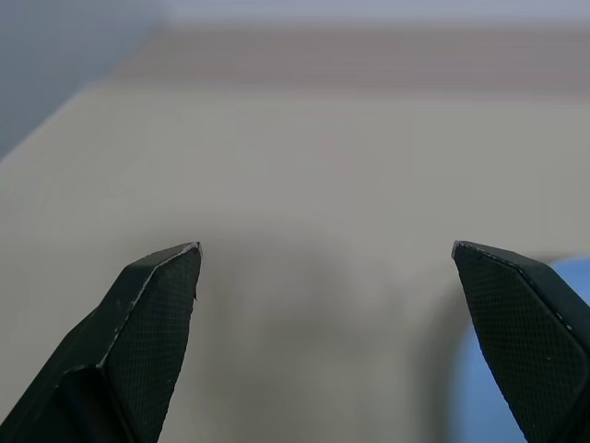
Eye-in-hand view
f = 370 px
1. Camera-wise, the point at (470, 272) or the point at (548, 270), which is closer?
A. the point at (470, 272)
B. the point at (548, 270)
B
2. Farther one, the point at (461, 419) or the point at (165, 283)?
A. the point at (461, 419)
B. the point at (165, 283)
A
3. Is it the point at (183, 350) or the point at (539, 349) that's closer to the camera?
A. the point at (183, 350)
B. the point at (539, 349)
B
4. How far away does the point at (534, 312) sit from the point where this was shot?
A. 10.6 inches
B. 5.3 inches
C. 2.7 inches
C
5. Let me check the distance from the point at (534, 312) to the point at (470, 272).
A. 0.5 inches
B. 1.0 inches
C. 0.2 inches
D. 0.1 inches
B
